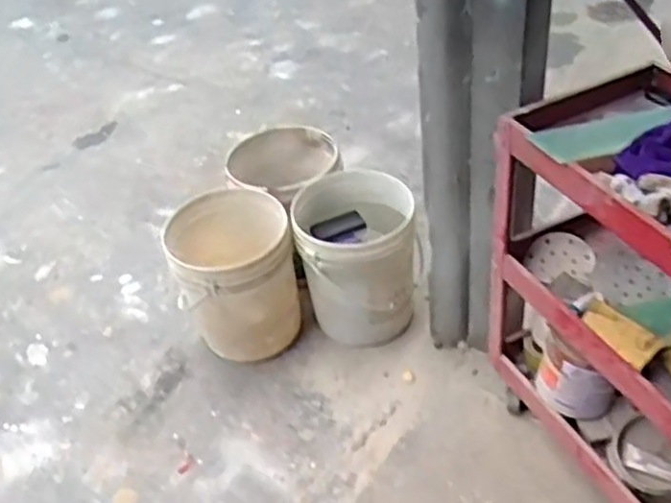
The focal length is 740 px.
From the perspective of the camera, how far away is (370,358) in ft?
5.980

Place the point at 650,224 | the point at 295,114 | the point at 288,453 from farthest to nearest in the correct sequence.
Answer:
the point at 295,114, the point at 288,453, the point at 650,224

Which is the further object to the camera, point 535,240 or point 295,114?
point 295,114

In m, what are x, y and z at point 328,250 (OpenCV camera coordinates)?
(-0.015, -0.003, 1.656)

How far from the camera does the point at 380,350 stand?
1.831 metres

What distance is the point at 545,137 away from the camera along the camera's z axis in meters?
1.188

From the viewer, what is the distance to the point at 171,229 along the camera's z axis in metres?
1.682

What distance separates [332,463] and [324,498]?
8.6cm

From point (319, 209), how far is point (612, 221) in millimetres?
867

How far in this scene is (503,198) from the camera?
137.6cm

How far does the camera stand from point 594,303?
127.0 centimetres

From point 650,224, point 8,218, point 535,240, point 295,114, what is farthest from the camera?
point 295,114

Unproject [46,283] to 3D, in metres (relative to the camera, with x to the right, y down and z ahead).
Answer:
(-0.819, 0.091, 2.118)

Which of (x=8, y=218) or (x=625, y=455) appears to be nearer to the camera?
(x=625, y=455)

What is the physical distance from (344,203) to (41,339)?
2.908 ft

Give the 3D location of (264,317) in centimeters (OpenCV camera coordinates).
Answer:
(-16.1, 14.9, 168.2)

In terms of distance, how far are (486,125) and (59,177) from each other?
1614 mm

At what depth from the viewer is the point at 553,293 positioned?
1356 mm

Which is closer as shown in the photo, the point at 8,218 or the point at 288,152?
the point at 288,152

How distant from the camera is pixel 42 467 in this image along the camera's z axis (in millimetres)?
1697

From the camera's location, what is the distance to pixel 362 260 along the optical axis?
1687mm

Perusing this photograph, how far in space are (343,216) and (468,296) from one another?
1.185 ft

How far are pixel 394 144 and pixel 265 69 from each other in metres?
0.655
